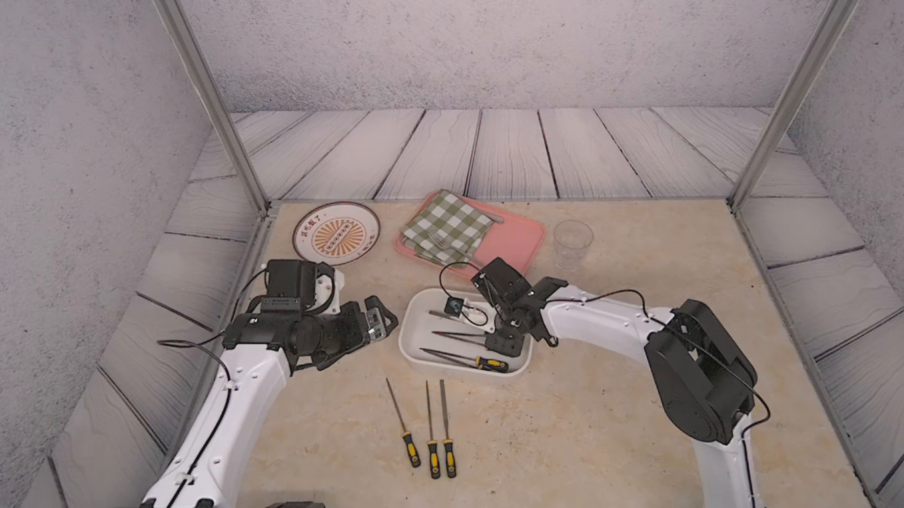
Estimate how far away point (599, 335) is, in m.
0.620
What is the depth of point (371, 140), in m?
1.139
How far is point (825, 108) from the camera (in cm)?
96.9
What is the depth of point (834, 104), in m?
0.942
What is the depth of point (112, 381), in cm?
75.7
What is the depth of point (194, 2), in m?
0.900
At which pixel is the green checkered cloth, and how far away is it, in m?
(448, 228), 1.160 m
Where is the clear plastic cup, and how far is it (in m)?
(571, 237), 1.118 m
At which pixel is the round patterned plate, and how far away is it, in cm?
(338, 232), 117.5 cm
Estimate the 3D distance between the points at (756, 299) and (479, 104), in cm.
71.5
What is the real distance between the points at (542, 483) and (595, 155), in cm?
70.9
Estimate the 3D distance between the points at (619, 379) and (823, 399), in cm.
39.4
